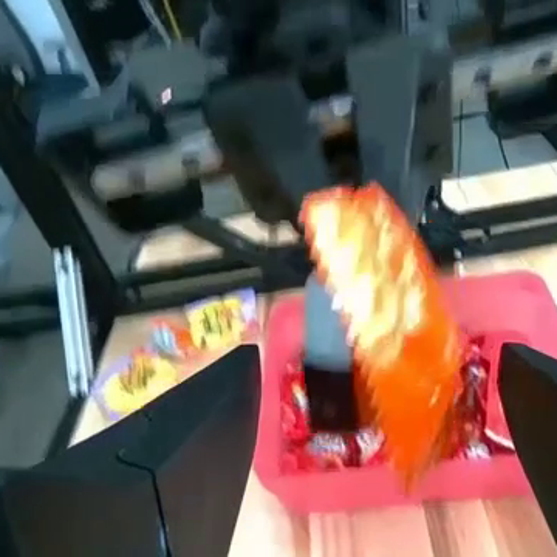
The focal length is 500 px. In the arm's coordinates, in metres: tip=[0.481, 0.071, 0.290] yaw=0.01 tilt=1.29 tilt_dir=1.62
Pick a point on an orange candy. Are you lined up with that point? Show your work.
Orange candy: pixel (376, 268)
Spot straight below the gripper: (388, 363)
Offset right in the image ≈ 0.000 m
Offset up in the image ≈ 0.002 m
Image right, in the arm's axes = (cos(yaw), sin(yaw)) = (cos(0.01), sin(0.01)) = (1.000, 0.010)
Image up, in the arm's axes = (-sin(yaw), cos(yaw)) = (-0.010, 1.000)
Move = offset right × image right + offset up × image up = 0.000 × (1.000, 0.010) + 0.002 × (-0.010, 1.000) = (0.000, 0.002) m
Target = tip + move = (0.481, 0.071) + (0.000, 0.002) = (0.481, 0.073) m
Distance to move = √(0.000² + 0.002²) = 0.002 m
Lined up (within 0.02 m)? 0.002 < 0.02, so yes
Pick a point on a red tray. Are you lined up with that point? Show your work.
Red tray: pixel (503, 307)
Spot straight below the gripper: (388, 363)
Offset right in the image ≈ 0.108 m
Offset up in the image ≈ 0.292 m
Image right, in the arm's axes = (cos(yaw), sin(yaw)) = (cos(0.01), sin(0.01)) = (1.000, 0.010)
Image up, in the arm's axes = (-sin(yaw), cos(yaw)) = (-0.010, 1.000)
Move = offset right × image right + offset up × image up = 0.108 × (1.000, 0.010) + 0.292 × (-0.010, 1.000) = (0.105, 0.293) m
Target = tip + move = (0.481, 0.071) + (0.105, 0.293) = (0.586, 0.364) m
Distance to move = √(0.105² + 0.293²) = 0.311 m
Lined up (within 0.02 m)? 0.311 ≥ 0.02, so no
